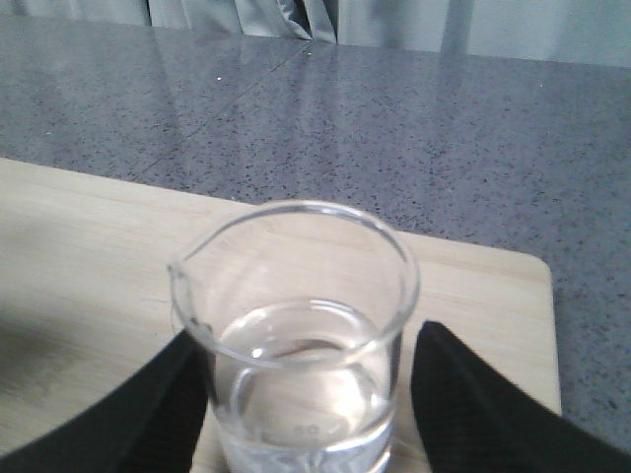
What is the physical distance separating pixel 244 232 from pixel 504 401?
0.070 m

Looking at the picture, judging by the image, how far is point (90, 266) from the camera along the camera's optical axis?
192 mm

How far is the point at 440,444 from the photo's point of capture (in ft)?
0.316

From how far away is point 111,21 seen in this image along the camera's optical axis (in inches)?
23.33

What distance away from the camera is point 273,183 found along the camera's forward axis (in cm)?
28.1

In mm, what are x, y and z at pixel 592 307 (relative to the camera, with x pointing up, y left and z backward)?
(-33, -111, -197)

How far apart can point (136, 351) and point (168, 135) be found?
210mm

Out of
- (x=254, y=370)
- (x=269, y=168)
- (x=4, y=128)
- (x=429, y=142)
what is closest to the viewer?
(x=254, y=370)

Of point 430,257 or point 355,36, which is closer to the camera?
point 430,257

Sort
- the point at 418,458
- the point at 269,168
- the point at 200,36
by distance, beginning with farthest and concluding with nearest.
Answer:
the point at 200,36
the point at 269,168
the point at 418,458

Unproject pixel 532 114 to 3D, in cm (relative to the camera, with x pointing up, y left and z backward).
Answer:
(8.1, -15.6, -35.5)

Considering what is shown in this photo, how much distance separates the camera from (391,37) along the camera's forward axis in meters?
0.504

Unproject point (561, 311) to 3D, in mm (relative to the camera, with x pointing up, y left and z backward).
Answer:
(-35, -97, -195)

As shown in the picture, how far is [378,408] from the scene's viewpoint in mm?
112

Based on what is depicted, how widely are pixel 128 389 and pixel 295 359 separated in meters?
0.051

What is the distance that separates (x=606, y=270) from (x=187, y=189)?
0.215 metres

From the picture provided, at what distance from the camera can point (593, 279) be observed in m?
0.211

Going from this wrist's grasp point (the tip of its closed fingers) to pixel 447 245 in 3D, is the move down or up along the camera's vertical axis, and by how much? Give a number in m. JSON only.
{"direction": "up", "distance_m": 0.024}

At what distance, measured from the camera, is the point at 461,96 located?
0.388 meters

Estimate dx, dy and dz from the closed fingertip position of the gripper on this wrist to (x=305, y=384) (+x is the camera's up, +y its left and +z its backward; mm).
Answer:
(-3, 4, 12)

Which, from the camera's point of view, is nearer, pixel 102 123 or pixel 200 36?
pixel 102 123

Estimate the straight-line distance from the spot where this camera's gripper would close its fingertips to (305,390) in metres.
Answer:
0.013

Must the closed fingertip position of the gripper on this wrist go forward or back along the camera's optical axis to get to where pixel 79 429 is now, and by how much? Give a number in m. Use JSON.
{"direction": "back", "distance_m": 0.045}

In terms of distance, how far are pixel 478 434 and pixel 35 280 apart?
17.3 cm

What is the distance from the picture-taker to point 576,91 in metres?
0.393

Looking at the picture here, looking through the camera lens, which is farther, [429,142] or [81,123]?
[81,123]

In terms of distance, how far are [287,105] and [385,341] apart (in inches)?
11.20
